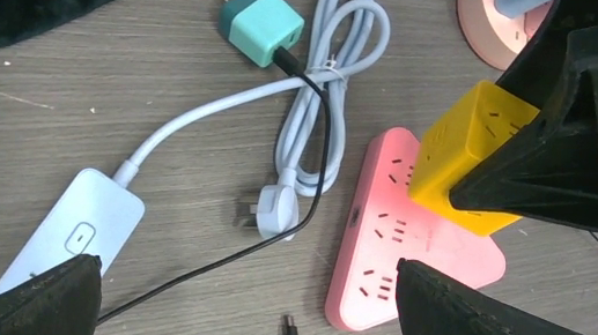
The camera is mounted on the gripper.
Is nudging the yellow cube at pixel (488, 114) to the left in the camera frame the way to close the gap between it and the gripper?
yes
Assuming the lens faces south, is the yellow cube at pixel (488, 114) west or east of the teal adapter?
west
